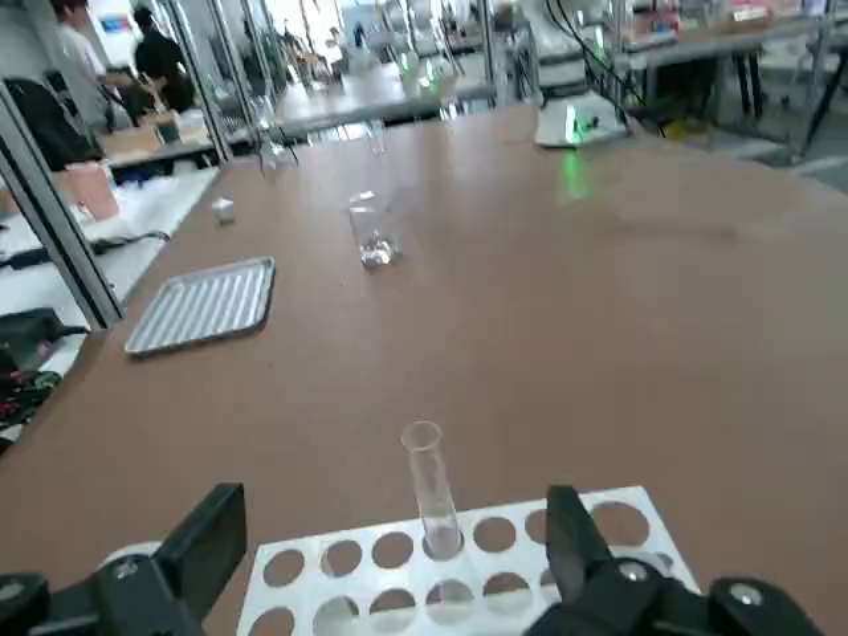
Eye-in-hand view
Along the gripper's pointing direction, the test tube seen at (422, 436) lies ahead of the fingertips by 10 cm.
